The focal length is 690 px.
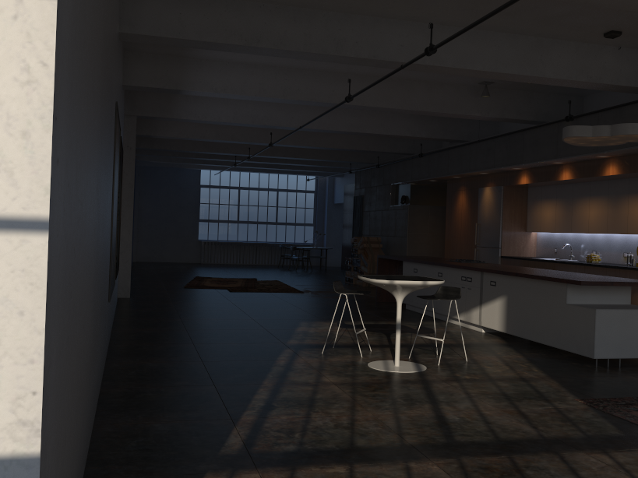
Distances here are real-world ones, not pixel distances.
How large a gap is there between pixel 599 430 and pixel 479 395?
1.19m

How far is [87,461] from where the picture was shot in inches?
162

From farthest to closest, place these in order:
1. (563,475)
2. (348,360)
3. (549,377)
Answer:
(348,360) > (549,377) > (563,475)

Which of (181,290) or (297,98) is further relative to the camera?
(181,290)

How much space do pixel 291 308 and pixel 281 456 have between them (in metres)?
8.05

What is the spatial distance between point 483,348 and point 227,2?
17.1 ft

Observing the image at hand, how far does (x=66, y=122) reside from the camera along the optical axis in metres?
2.18

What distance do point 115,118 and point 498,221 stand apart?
344 inches

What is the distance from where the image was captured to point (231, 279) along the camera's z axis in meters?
18.2

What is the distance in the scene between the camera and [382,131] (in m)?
14.3

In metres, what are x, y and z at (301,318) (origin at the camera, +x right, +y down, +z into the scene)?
(-0.27, 1.27, 11.01)

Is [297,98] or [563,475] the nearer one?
[563,475]

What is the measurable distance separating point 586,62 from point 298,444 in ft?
21.9

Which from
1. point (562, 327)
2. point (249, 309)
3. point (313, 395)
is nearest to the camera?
point (313, 395)

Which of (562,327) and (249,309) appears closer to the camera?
(562,327)

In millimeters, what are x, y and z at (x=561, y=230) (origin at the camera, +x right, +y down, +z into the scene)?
(4472, -166, 12737)

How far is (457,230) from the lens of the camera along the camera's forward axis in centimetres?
1559

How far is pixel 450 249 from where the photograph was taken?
15899mm

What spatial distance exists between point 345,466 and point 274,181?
2338 cm

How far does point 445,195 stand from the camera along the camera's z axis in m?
17.6

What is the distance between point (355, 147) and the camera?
17.2 meters

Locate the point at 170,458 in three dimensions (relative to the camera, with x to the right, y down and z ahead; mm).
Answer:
(-900, 1335, 4215)

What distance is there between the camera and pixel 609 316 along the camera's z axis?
7.71 m
